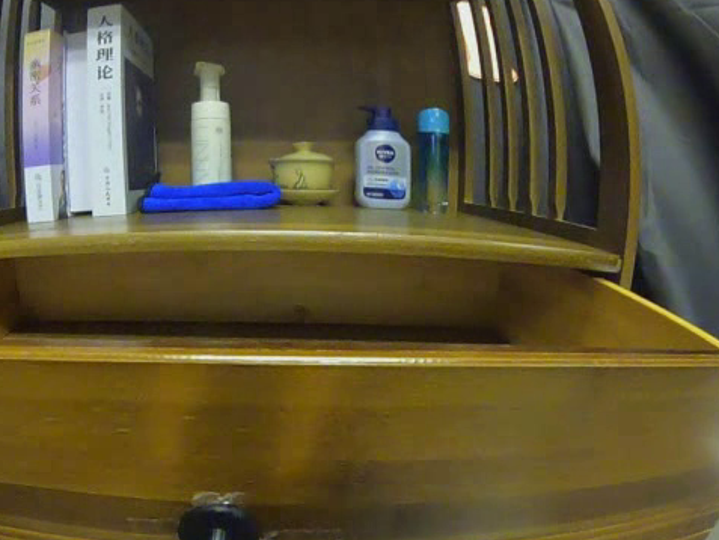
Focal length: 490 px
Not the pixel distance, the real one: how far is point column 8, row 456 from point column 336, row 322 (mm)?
The straight-line distance between point column 8, row 456 and point column 336, row 322 is 363mm.

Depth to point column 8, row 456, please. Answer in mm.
From the look of it, point column 8, row 456 is 117mm from the camera.

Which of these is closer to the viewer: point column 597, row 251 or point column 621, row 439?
Of point column 597, row 251 and point column 621, row 439, the one in front from the camera's view is point column 621, row 439.

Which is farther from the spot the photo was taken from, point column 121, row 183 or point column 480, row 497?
Between point column 121, row 183 and point column 480, row 497, the greater distance from the camera belongs to point column 121, row 183.

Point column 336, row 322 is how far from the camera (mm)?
Along the camera's viewing axis, point column 336, row 322 is 469mm out.

